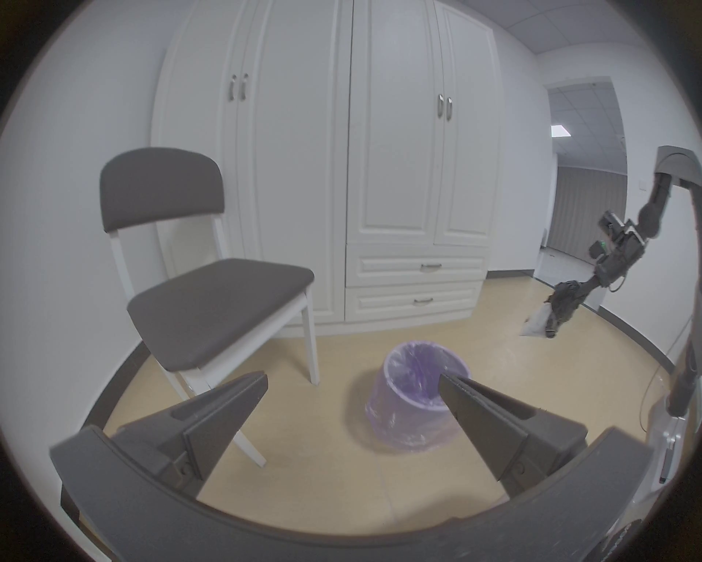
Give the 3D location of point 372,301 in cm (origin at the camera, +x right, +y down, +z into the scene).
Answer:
(10.2, 8.9, 87.0)

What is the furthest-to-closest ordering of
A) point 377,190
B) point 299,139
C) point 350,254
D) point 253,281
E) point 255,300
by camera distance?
point 350,254 > point 377,190 > point 299,139 > point 253,281 > point 255,300

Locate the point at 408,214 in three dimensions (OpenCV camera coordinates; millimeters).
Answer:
(239, -274, 735)

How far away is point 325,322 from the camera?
88.4cm

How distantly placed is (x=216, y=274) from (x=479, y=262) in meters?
1.144

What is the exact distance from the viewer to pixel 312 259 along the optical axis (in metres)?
0.741

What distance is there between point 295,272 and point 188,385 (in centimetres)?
33.3

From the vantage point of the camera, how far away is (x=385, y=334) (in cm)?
93.2

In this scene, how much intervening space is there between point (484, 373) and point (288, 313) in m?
0.822

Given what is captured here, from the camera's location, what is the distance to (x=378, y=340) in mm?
893

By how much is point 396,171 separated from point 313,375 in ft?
2.671

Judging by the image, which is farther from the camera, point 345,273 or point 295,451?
point 345,273

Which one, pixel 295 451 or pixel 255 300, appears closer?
pixel 255 300

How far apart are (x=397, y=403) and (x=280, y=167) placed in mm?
782

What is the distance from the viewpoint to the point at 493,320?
1021 millimetres

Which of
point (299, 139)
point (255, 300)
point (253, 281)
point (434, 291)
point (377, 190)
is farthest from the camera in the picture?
point (434, 291)

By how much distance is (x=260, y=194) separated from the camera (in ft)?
1.986

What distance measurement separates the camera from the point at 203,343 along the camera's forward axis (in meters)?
0.217

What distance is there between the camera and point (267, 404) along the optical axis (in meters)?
0.552

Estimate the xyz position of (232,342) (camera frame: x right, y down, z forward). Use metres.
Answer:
(-0.181, 0.092, 0.256)

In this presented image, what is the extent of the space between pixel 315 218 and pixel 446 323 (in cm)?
89.8

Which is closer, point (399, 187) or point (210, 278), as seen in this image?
point (210, 278)

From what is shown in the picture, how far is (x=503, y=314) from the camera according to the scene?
1.081m
